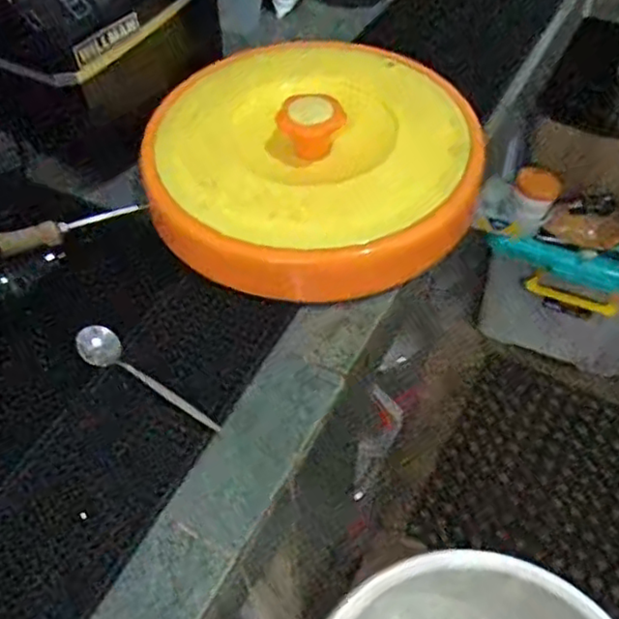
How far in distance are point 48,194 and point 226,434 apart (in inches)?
12.38

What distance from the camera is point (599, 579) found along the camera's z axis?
1.783 ft

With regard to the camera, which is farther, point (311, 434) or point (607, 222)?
point (607, 222)

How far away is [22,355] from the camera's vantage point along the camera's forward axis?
1.604 feet

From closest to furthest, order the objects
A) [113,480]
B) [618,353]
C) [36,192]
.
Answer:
[113,480]
[36,192]
[618,353]

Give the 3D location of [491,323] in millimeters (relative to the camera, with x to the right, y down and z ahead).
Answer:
(447, 34, 1617)

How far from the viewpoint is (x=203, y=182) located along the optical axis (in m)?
0.539

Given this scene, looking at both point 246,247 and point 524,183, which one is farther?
point 524,183

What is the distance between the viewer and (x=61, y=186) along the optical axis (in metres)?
0.626

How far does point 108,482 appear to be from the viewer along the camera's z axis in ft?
1.466

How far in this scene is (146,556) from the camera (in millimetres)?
418

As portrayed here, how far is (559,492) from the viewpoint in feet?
1.893

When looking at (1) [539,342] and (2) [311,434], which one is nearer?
(2) [311,434]

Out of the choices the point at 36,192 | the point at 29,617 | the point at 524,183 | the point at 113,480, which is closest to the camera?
the point at 29,617

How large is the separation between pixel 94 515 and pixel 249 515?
0.103 meters

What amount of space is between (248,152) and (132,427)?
10.70 inches

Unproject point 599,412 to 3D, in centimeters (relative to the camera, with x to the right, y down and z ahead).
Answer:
(69.3, 24.7, 157.7)

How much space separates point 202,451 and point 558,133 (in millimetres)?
1096

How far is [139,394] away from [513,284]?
1.190m

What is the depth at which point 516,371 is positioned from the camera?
5.404ft

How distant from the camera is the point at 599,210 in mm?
1336

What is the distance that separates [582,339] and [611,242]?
0.862 feet

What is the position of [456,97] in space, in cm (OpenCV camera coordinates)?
(13.6, -19.6, 61.0)
